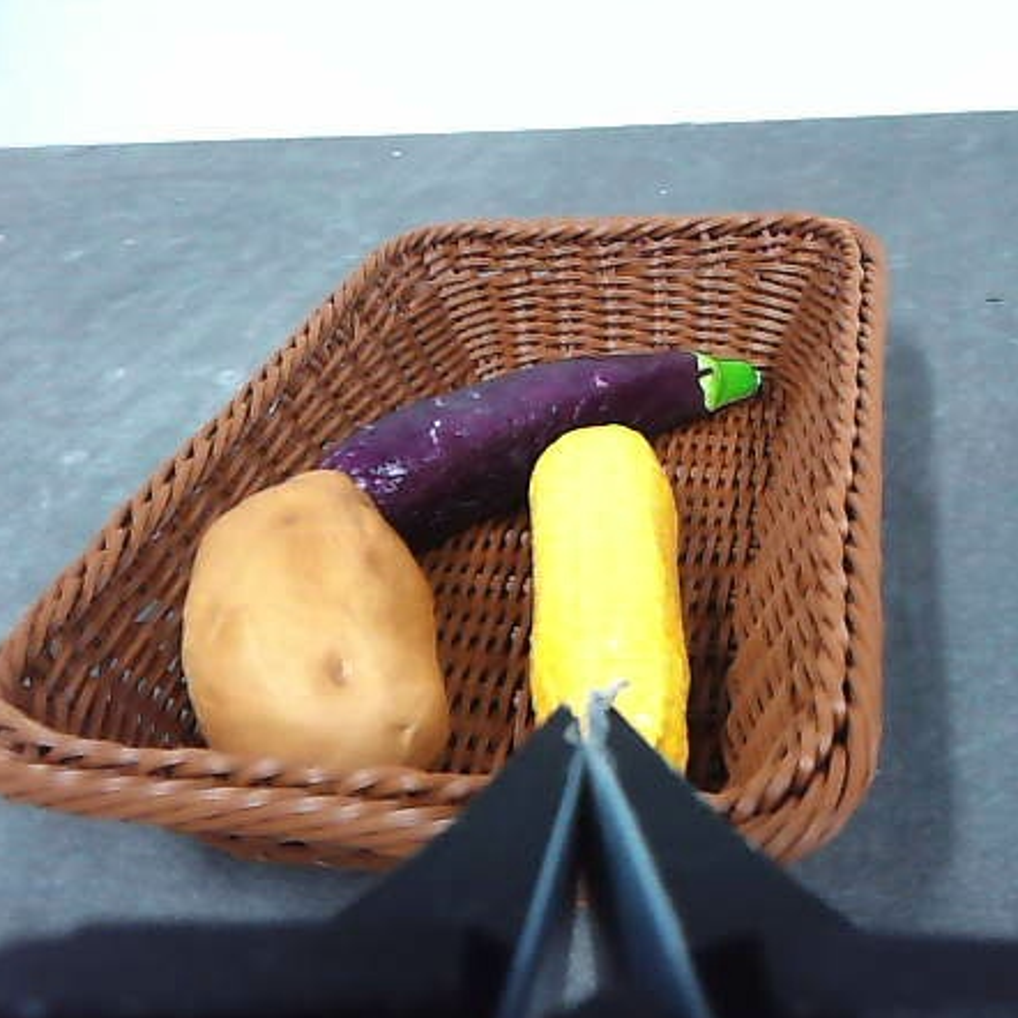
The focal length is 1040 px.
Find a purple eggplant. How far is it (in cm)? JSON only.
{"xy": [445, 466], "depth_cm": 30.6}
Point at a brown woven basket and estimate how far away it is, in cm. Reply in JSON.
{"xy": [424, 323], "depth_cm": 40.2}
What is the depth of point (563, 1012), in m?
0.114
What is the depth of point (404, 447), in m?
0.304
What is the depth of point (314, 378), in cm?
34.0
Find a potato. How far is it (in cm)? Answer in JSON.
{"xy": [312, 666], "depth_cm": 22.3}
